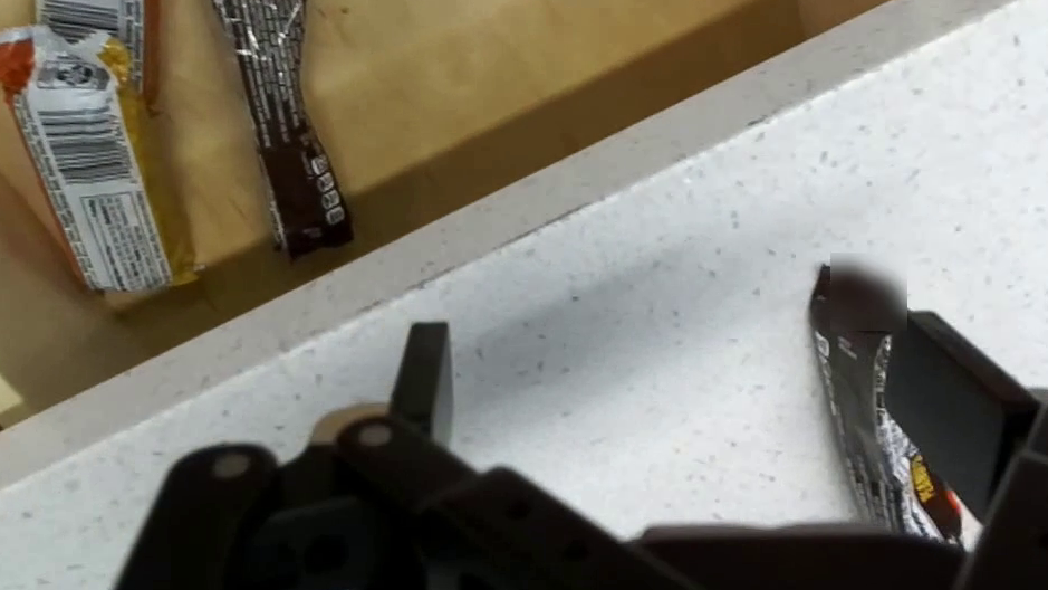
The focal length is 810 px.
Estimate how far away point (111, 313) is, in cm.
37.1
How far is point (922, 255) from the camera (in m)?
0.255
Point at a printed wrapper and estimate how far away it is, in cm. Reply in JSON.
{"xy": [76, 103], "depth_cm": 28.2}
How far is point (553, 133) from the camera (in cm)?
37.6
